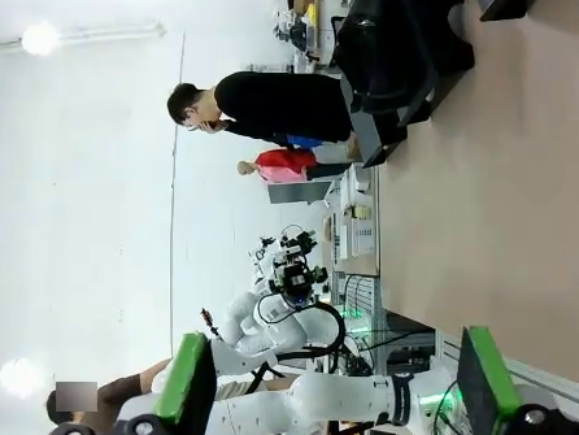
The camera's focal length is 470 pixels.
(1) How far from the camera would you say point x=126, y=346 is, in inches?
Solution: 178.9in
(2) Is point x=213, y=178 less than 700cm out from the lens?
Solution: yes
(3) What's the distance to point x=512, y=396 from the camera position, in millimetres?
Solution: 100mm
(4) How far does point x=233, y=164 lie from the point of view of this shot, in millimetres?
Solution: 5140mm
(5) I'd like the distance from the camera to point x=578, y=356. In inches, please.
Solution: 14.5in
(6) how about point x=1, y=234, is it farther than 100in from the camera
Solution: yes
